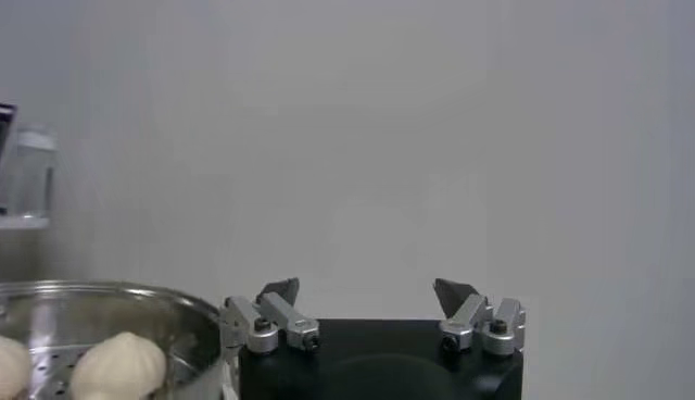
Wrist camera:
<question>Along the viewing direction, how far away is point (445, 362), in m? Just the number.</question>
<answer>0.138</answer>
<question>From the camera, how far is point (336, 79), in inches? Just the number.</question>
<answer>22.6</answer>
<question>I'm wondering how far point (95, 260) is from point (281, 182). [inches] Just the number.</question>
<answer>21.2</answer>
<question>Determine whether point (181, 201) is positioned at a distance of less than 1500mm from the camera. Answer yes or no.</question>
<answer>Yes.</answer>
